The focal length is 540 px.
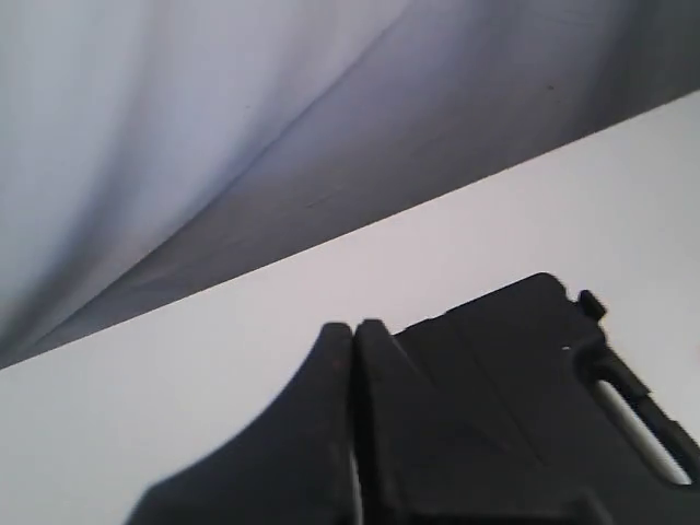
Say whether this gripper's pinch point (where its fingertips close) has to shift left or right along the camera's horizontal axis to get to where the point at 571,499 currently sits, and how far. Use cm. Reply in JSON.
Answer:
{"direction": "right", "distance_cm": 2.0}

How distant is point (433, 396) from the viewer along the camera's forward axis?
0.085 metres

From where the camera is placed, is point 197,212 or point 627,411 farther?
point 197,212

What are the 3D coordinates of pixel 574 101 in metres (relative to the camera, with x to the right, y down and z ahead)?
(0.377, -0.228, 0.903)

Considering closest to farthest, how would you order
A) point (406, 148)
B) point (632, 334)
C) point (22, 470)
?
1. point (632, 334)
2. point (22, 470)
3. point (406, 148)

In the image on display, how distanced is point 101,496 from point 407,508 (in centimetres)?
52.2

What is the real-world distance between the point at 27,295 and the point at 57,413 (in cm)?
33.7

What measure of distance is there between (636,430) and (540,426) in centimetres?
6.5

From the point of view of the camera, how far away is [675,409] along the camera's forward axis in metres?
0.407

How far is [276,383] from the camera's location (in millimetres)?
513

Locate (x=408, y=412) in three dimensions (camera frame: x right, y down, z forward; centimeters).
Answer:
(0.9, 2.5, 7.8)

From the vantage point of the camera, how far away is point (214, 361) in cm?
55.1

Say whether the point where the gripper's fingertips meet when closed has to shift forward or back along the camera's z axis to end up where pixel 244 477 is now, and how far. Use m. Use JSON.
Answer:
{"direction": "back", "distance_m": 0.061}

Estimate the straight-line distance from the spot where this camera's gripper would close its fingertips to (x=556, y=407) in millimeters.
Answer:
300

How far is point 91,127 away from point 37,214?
15.4cm

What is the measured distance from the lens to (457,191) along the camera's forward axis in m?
0.636

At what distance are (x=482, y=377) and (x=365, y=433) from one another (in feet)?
1.068

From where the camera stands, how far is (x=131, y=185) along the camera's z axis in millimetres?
754

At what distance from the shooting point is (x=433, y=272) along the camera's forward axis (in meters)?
0.557

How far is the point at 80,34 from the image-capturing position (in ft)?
2.040

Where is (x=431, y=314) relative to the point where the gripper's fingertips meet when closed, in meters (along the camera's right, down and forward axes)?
(0.079, 0.042, 0.402)

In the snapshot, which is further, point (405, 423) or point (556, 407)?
point (556, 407)

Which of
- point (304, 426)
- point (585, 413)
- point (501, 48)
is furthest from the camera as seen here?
point (501, 48)

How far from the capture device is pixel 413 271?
0.565 meters

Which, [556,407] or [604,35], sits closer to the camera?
[556,407]

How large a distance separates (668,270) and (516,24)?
1.456 ft

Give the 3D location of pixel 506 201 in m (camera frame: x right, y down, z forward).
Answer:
(0.178, -0.041, 0.606)
